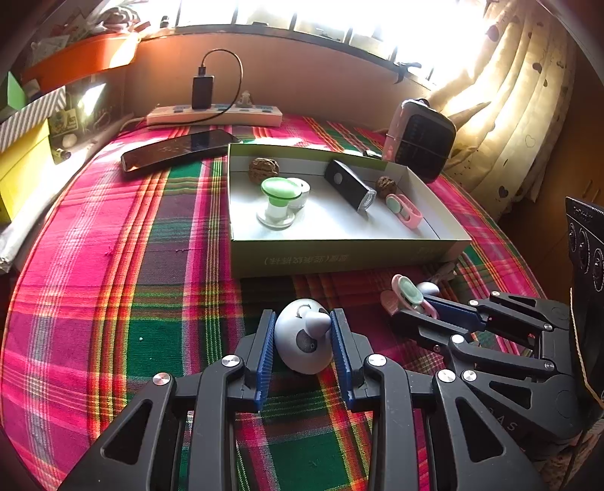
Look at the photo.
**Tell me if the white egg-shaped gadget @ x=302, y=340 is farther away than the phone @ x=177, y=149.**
No.

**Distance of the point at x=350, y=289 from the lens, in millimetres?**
170 millimetres, roughly.

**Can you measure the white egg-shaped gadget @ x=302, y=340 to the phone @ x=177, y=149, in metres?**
Looks like 0.265 metres.

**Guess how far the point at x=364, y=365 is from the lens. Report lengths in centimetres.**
I'd say 7.6 centimetres.

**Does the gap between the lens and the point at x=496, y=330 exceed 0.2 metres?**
No.

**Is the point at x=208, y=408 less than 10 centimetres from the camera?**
Yes.

